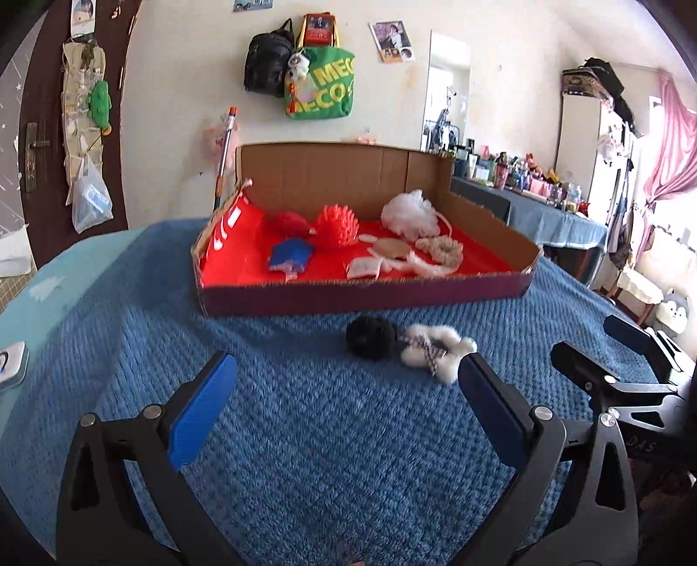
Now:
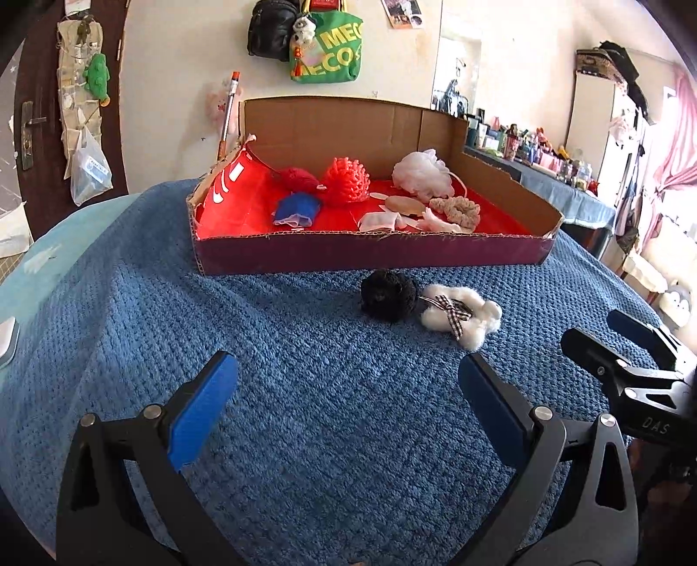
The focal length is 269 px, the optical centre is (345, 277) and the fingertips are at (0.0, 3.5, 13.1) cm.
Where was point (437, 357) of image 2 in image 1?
[414, 390]
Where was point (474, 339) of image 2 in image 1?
[448, 373]
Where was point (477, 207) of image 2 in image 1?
[460, 246]
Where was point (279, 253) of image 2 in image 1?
[274, 298]
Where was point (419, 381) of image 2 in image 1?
[397, 411]
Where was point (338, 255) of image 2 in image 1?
[328, 299]
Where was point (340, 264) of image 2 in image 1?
[330, 308]
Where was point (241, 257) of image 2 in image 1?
[240, 302]
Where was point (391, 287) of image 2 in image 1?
[373, 331]
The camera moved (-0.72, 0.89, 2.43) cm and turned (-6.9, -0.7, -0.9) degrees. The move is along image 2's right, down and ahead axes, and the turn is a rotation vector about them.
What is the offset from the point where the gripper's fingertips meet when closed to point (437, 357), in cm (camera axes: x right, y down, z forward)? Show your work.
In image 1: (414, 390)
Lens distortion: small
Corrected for the turn = (414, 390) rotated by (6.9, 0.7, 0.9) degrees = (413, 355)
Disparity in x = 413 - 437 = -24 px
Pixels from centre = 413 - 345 = 68 px
Depth = (focal length * move right - pixels from centre * move ahead) / disparity = (269 * (-0.72) - 68 * 2.43) / (-24) = (-193.68 - 165.24) / (-24) = -358.92 / (-24) = 15.0 cm
Right of the camera ~ 5.5 cm
Down from the camera ~ 4.8 cm
Offset = (right, down, depth) - fingertips = (5.5, 4.8, 15.0) - (0.0, 3.5, 13.1) = (5.5, 1.3, 1.9) cm
Between the fingers? no
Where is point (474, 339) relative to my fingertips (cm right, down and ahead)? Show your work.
In image 1: (448, 373)
Lens distortion: too large to triangulate
Depth ~ 15.5 cm
Right of the camera ~ 8.2 cm
Down from the camera ~ 3.9 cm
Offset = (right, down, depth) - fingertips = (8.2, 3.9, 15.5) - (0.0, 3.5, 13.1) = (8.2, 0.4, 2.4) cm
Between the fingers? no
